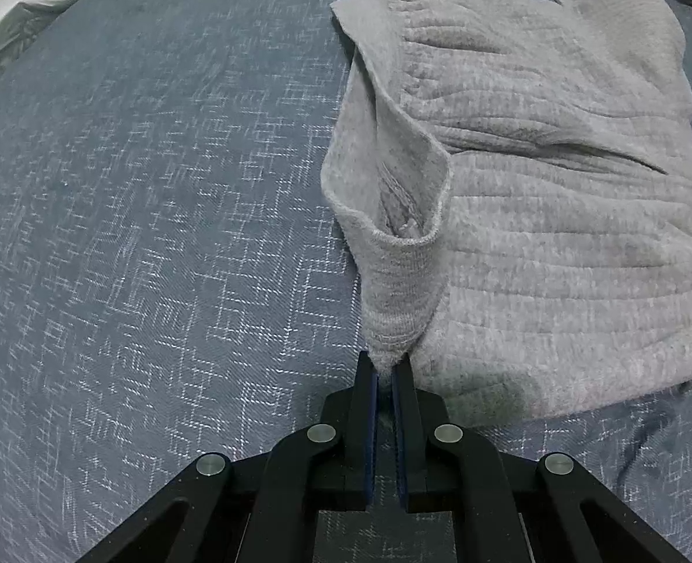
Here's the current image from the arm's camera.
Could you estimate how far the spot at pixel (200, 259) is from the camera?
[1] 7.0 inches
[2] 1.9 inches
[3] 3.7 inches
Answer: 1
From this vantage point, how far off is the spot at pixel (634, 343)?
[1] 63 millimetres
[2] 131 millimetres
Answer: 2
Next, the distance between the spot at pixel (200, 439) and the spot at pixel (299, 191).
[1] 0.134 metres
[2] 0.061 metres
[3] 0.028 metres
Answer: 1
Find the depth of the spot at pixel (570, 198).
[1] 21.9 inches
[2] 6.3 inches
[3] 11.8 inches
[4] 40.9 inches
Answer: 2
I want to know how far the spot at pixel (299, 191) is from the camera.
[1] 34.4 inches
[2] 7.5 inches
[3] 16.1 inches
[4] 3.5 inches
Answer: 2
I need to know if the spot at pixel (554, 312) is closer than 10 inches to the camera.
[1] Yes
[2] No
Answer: 1
